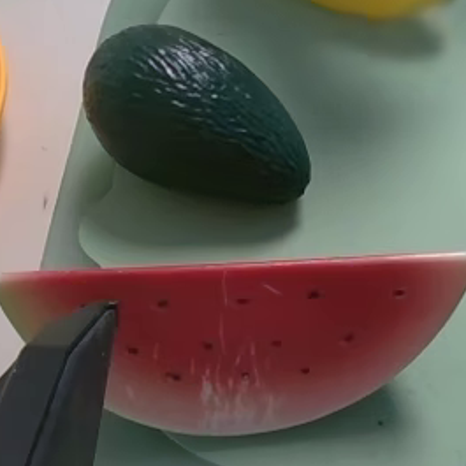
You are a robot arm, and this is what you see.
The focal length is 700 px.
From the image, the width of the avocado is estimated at 4.8 cm.
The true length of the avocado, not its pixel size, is 8.2 cm.
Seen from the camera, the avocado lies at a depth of 22.0 cm.
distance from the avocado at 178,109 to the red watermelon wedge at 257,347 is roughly 8.8 cm
